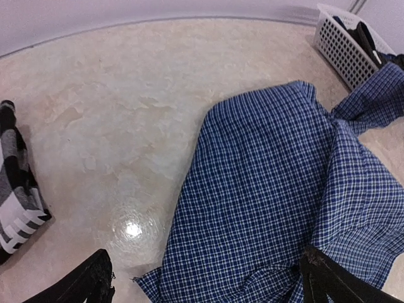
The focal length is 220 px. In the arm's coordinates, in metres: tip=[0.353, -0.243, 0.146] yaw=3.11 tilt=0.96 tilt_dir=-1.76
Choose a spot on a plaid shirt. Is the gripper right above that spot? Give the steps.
Plaid shirt: at (15, 190)
Where the gripper would land: (179, 261)
Offset right in the image ≈ -0.164 m
Offset up in the image ≈ 0.045 m
Image right, in the arm's axes = (cos(yaw), sin(yaw)) = (cos(3.11), sin(3.11)) = (-1.000, 0.032)
Image up, in the arm's axes = (-sin(yaw), cos(yaw)) = (-0.032, -1.000)
Move = offset right × image right + offset up × image up = -0.164 × (-1.000, 0.032) + 0.045 × (-0.032, -1.000) = (0.163, -0.050) m
Goal = tip + move = (0.353, -0.243) + (0.163, -0.050) = (0.516, -0.293) m
Distance to move = √(0.163² + (-0.050)²) = 0.170 m
Lined up (within 0.02 m)? 0.170 ≥ 0.02, so no
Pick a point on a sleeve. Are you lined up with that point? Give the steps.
Sleeve: at (375, 88)
Where the gripper would land: (179, 261)
Offset right in the image ≈ 0.312 m
Offset up in the image ≈ 0.228 m
Image right, in the arm's axes = (cos(yaw), sin(yaw)) = (cos(3.11), sin(3.11)) = (-1.000, 0.032)
Image up, in the arm's axes = (-sin(yaw), cos(yaw)) = (-0.032, -1.000)
Move = offset right × image right + offset up × image up = 0.312 × (-1.000, 0.032) + 0.228 × (-0.032, -1.000) = (-0.319, -0.218) m
Goal = tip + move = (0.353, -0.243) + (-0.319, -0.218) = (0.034, -0.461) m
Distance to move = √((-0.319)² + (-0.218)²) = 0.386 m
Lined up (within 0.02 m)? 0.386 ≥ 0.02, so no
